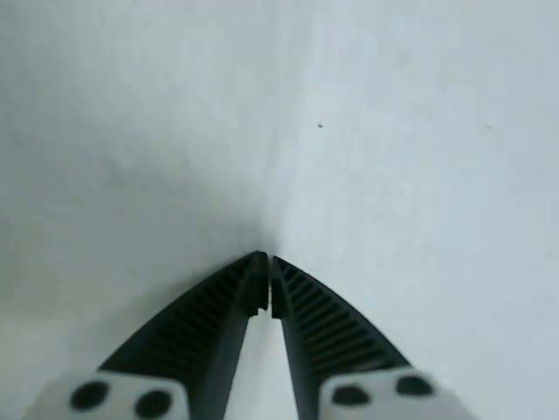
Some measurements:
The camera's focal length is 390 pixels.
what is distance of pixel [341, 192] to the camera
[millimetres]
121mm.
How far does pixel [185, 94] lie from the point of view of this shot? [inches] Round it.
4in.
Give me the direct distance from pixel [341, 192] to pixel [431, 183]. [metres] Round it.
0.03m.
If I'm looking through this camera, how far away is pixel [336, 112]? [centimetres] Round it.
11cm.
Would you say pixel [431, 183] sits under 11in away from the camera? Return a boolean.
True
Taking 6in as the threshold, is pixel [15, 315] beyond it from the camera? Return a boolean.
False
